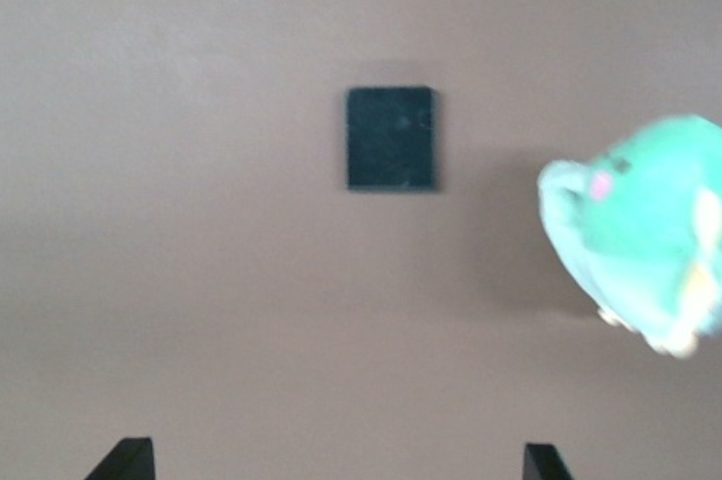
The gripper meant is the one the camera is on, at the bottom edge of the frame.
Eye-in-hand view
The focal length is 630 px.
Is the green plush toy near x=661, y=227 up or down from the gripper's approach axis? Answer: up
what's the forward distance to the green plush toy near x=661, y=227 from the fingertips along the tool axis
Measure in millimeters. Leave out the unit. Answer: 165
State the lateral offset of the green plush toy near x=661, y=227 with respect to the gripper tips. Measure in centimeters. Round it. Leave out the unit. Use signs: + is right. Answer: 16
